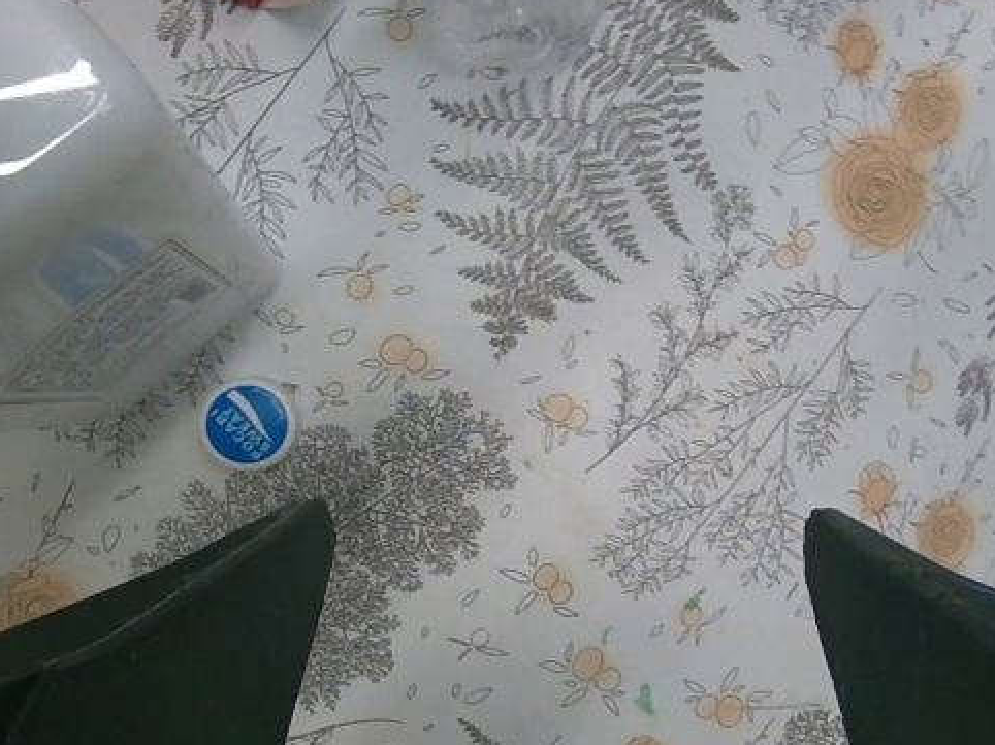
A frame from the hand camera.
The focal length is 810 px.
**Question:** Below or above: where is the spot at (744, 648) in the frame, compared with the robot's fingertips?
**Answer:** Below

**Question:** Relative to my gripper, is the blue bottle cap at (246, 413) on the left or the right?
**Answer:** Left

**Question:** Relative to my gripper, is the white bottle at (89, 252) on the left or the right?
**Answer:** Left

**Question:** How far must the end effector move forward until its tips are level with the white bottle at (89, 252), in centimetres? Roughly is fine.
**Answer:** About 2 centimetres

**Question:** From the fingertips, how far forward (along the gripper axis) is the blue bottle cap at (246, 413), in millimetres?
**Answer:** About 81 millimetres

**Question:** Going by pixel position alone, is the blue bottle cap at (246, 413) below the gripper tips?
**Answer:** No

